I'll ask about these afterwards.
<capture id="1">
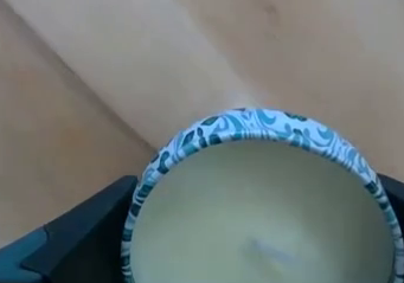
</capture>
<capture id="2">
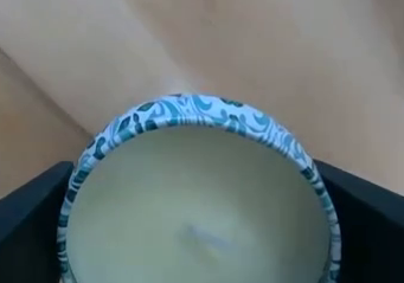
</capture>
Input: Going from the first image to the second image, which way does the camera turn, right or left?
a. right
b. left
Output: a
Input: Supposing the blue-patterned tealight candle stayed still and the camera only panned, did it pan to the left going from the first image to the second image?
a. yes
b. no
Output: b
